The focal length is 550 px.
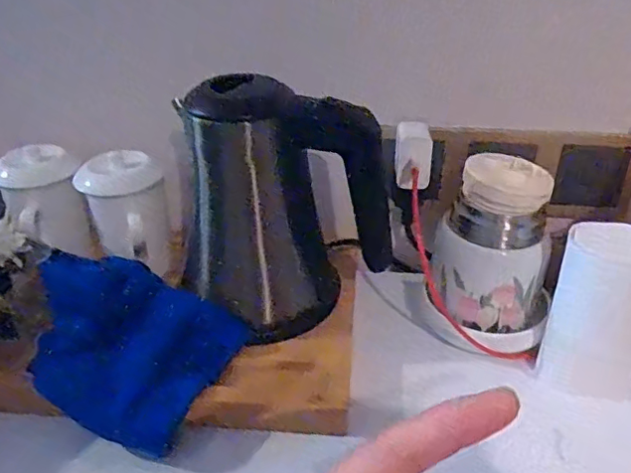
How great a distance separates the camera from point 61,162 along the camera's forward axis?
1.810 ft

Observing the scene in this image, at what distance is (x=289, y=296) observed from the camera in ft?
1.582

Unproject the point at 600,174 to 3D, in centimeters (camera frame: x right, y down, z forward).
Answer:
(27.0, -5.9, 52.4)

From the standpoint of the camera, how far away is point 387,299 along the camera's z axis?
564 millimetres

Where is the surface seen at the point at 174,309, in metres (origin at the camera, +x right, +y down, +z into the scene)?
(-0.122, 0.063, 0.478)

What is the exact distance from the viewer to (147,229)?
541 mm

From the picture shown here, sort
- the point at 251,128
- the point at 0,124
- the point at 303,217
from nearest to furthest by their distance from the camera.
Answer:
the point at 251,128
the point at 303,217
the point at 0,124

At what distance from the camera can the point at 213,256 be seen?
1.578ft

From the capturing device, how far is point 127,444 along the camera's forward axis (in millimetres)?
427

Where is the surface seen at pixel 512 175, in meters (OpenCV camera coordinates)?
(0.161, -0.050, 0.454)

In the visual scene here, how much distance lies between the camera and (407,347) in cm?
49.8

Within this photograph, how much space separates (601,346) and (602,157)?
7.12 inches

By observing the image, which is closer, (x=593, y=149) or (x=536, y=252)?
(x=536, y=252)

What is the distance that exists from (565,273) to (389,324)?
0.163 m

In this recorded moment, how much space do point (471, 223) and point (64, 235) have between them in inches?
15.66

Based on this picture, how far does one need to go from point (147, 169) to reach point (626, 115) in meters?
0.451

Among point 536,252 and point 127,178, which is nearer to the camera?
point 536,252

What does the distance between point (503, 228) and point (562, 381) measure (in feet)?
0.449

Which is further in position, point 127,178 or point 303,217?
point 127,178

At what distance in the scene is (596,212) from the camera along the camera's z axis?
0.535 metres

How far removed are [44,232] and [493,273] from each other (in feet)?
1.371

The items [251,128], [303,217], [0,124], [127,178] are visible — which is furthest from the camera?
[0,124]

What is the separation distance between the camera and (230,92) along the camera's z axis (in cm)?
40.8
